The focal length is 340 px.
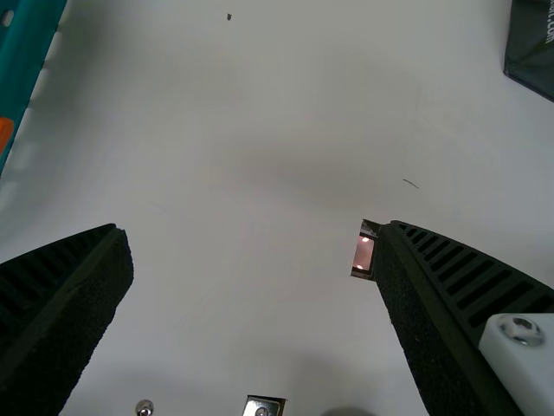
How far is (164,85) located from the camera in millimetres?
297

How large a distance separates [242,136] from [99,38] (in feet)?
0.474

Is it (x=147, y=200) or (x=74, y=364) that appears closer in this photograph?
(x=74, y=364)

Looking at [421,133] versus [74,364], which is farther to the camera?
[421,133]

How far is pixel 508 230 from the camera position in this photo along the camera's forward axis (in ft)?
1.371

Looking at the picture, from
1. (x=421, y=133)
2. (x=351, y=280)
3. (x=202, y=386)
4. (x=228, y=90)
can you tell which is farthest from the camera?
(x=421, y=133)

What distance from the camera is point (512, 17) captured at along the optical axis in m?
0.456

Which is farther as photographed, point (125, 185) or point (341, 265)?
point (341, 265)

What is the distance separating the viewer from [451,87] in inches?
16.11

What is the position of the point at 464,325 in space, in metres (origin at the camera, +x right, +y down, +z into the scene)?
(0.040, 0.026, 0.071)

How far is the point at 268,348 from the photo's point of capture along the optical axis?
1.004ft

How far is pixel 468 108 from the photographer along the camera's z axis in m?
0.415

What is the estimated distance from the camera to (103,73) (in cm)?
28.1

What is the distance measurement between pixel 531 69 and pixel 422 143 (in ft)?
0.646

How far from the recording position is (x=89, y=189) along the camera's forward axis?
270 mm

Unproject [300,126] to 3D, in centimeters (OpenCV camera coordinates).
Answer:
(2.4, -7.6, 33.7)

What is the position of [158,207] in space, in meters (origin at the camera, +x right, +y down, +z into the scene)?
(-0.100, 0.004, 0.286)

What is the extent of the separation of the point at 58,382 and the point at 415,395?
0.378 meters

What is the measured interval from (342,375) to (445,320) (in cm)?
29.2

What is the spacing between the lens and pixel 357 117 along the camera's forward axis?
0.360 meters

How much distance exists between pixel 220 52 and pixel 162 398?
306mm

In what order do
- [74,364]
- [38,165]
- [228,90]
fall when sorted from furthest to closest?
[228,90] > [38,165] > [74,364]

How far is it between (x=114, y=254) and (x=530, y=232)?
498 mm
